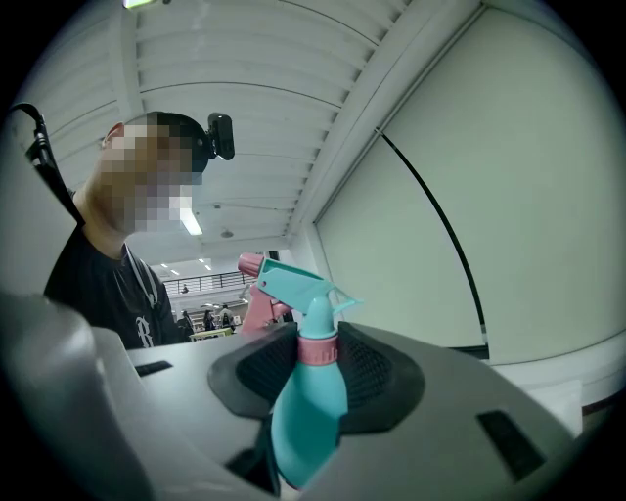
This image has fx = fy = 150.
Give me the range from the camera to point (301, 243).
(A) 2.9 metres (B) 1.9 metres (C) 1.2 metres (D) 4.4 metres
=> A
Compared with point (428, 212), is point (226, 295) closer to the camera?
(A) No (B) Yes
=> A
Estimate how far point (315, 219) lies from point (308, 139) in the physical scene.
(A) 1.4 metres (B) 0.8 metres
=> A
